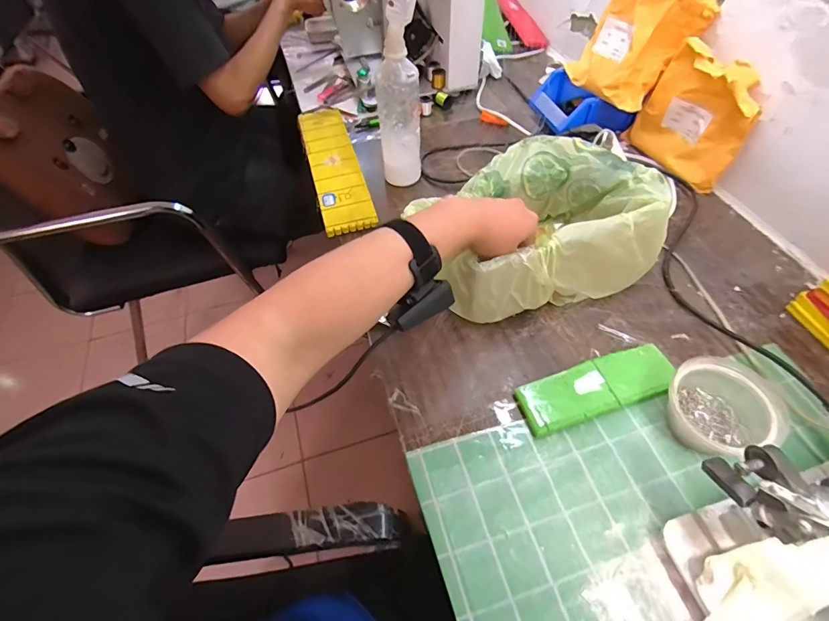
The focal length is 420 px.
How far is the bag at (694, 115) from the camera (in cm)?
64.4
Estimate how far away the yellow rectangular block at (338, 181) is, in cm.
73.7
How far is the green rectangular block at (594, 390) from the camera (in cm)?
46.1
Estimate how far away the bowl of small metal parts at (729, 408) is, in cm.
42.0
